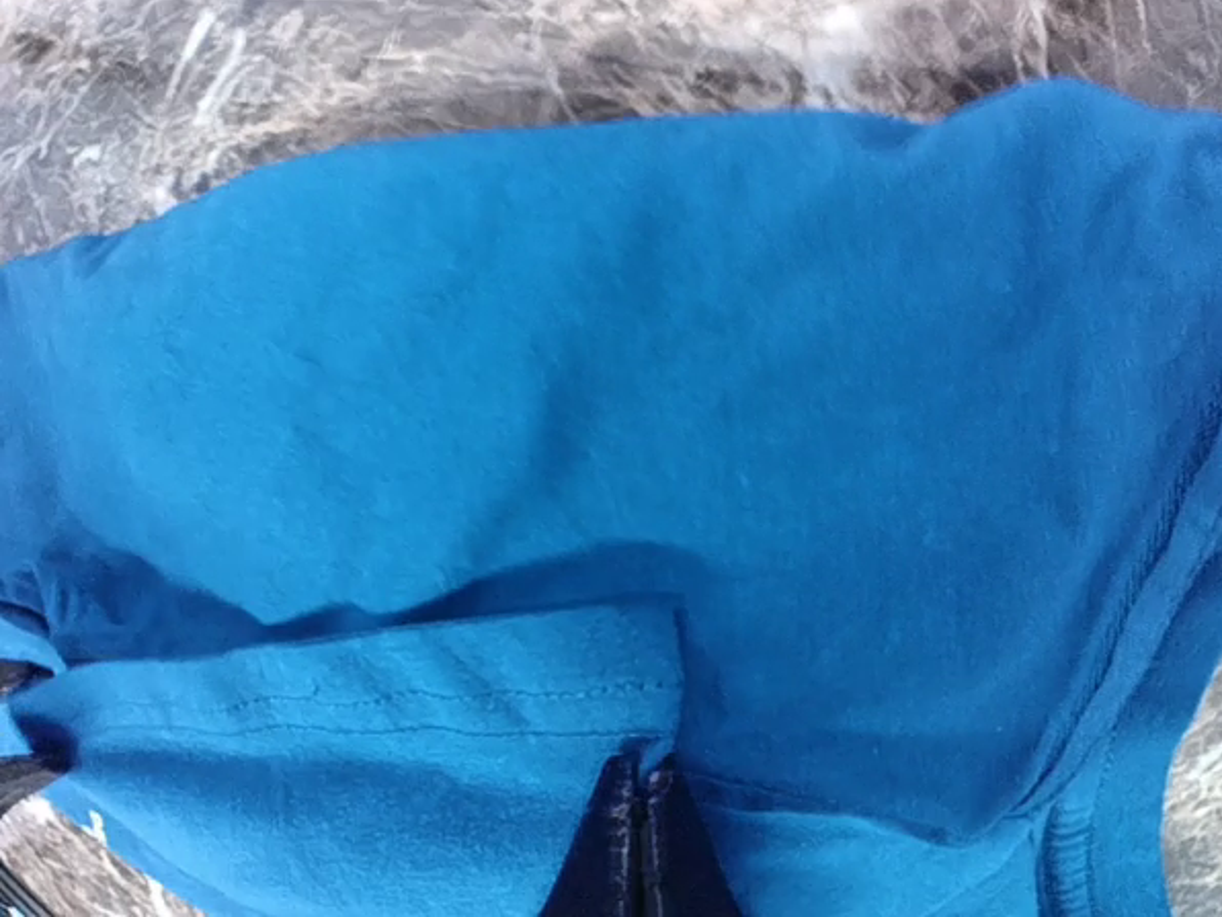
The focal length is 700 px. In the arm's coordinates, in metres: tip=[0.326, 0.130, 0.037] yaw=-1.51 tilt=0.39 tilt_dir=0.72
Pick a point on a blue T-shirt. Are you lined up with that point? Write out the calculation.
Blue T-shirt: pixel (716, 343)
Where the gripper would land: (676, 701)
Error right in the picture ≈ 0.009 m
Error up in the picture ≈ 0.063 m
Picture right, in the arm's axes = (cos(yaw), sin(yaw)) = (cos(-1.51), sin(-1.51)) = (0.061, -0.998)
Picture up, in the arm's axes = (-sin(yaw), cos(yaw)) = (0.998, 0.061)
Move = error right · picture right + error up · picture up = 0.009 · (0.061, -0.998) + 0.063 · (0.998, 0.061) = (0.063, -0.005) m
Goal = tip + move = (0.326, 0.130) + (0.063, -0.005) = (0.389, 0.125) m
Distance to move = √(0.063² + (-0.005)²) = 0.063 m
Lined up (within 0.02 m)? 0.063 ≥ 0.02, so no
